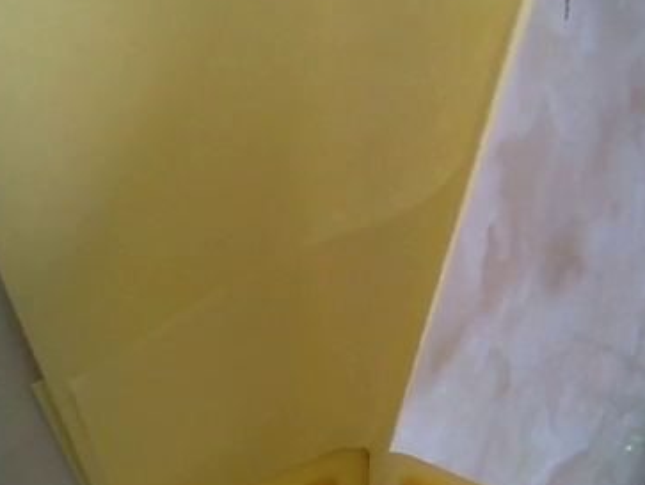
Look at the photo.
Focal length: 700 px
Query: Say the depth of the point at x=258, y=368. Report lengths in cm. No need to be exact. Write numbers in words.
Result: Ten centimetres.
Query: Find which of the point at x=102, y=372 and the point at x=581, y=75 lies farther from the camera.
Result: The point at x=581, y=75.
Query: Which of these is closer to the viewer: the point at x=397, y=262 or the point at x=640, y=292?
Result: The point at x=397, y=262.
Query: Camera distance of the point at x=50, y=242, in cm? No need to be exact. Write numbers in words.
Result: Seven centimetres.
Query: Could you estimate how far the point at x=235, y=0 is from the camera, in cm? No need to be exact. Write numbers in words.
Result: Nine centimetres.
Query: how far the point at x=581, y=75 from the point at x=102, y=372
Report lengths in cm. No need to be exact. Write numbers in words.
Result: Fifteen centimetres.
